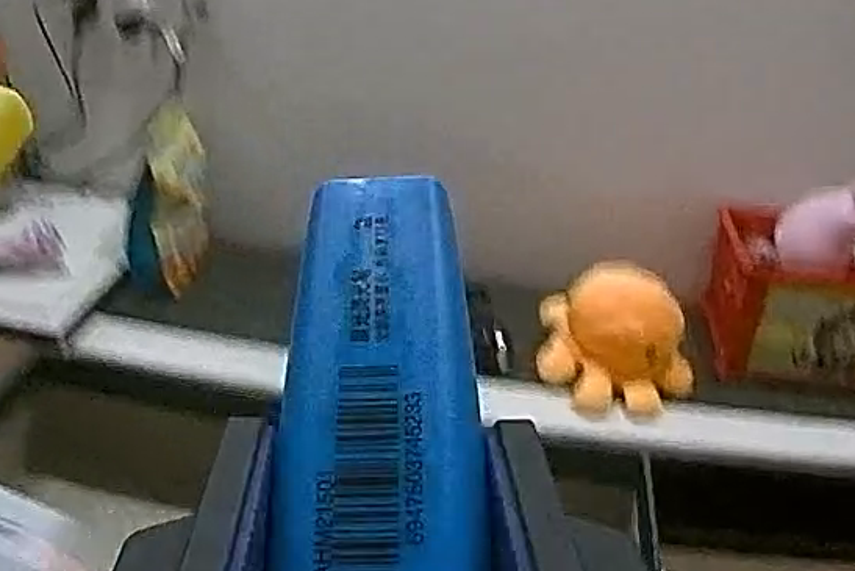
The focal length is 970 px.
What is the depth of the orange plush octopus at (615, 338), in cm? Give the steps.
Physical span ≈ 17.1 cm
Opposite edges: (541, 334), (683, 342)
Span in the image = √((683 - 541)² + (342 - 334)²) = 142 px
Depth = focal length × physical span / span in the image = 970 × 17.1 / 142 = 116.8 cm
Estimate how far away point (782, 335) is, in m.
1.126
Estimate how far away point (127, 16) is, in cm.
133.4
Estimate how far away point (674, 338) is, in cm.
108.2
